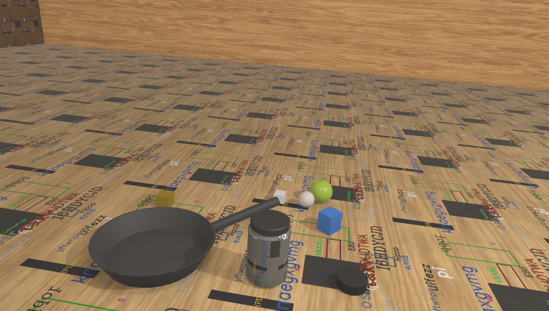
Given the spot at column 274, row 202 and the spot at column 276, row 275, the farther one from the lens is the spot at column 274, row 202.
Measured point to point, the ball at column 306, row 199 and the block at column 165, row 199 are 0.356 metres apart.
Straight-line distance, the spot at column 155, row 221 to the jar at column 268, row 248: 0.320 metres.
The straight-line distance between the pan at column 159, row 243 and the spot at column 274, row 202 is 0.265 metres.
The vector from the spot at column 453, row 299 to the spot at column 92, row 238 has a length of 0.701 metres.
